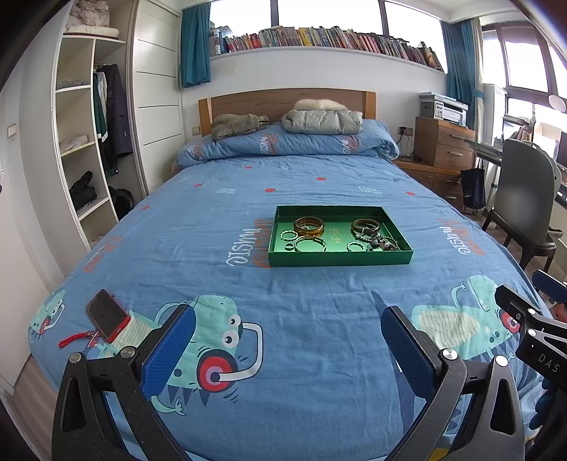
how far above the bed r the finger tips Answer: 7.3 inches
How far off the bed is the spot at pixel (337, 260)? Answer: 0.7 inches
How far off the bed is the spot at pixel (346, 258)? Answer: 0.8 inches
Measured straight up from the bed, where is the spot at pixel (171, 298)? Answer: 0.0 inches
